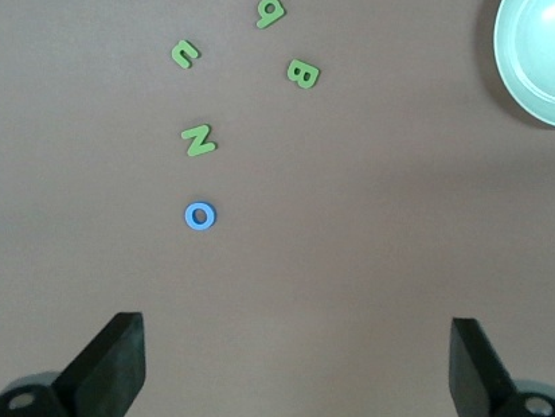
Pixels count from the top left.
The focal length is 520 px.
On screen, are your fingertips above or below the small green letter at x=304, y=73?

below

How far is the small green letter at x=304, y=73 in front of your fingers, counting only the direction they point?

~16.2 in

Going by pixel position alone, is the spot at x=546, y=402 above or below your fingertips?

below

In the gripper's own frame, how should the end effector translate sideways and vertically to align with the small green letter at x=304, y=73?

left by 0.7 in; up by 4.1 in

